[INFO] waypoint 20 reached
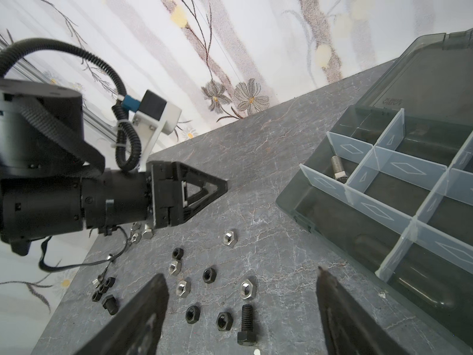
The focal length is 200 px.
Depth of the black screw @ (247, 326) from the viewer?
26.8 cm

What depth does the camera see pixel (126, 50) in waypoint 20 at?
54.5 cm

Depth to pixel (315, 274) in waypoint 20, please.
26.4 cm

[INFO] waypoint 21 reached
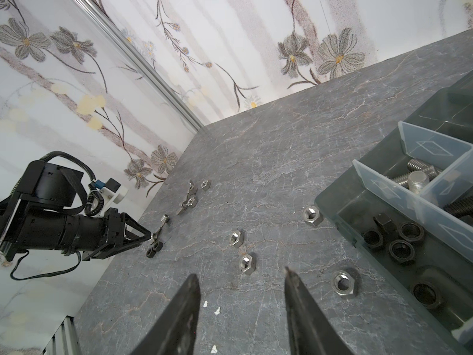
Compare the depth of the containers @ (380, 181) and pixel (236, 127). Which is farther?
pixel (236, 127)

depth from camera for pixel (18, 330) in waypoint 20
58.6 cm

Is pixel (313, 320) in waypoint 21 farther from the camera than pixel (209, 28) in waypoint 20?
nope

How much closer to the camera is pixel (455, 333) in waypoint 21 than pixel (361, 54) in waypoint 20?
28.9 cm

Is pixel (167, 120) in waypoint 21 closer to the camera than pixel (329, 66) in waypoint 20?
nope

